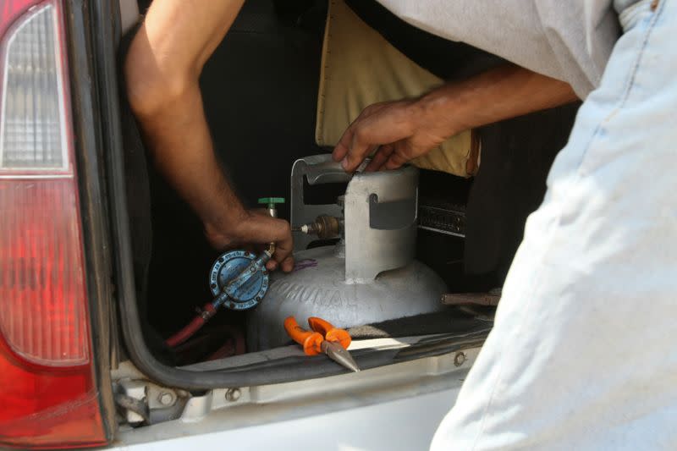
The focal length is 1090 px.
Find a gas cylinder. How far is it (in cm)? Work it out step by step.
Pixel: (350, 261)
Edge pixels: (262, 349), (416, 170)
Size in the image = sqrt((416 - 262)^2 + (349 - 170)^2) = 236 px
Actual size ≈ 38.3 cm
Depth = focal length * actual size / size in the image = 1090 * 38.3 / 236 = 176.9 cm
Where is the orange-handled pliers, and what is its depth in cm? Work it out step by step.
Pixel: (322, 340)
Edge pixels: (284, 320), (359, 367)
Size in the image = sqrt((359 - 284)^2 + (367 - 320)^2) = 89 px
Actual size ≈ 12.2 cm
Depth = focal length * actual size / size in the image = 1090 * 12.2 / 89 = 149.4 cm
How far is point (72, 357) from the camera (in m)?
1.261
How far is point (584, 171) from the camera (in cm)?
117.4
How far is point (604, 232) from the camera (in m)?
1.167
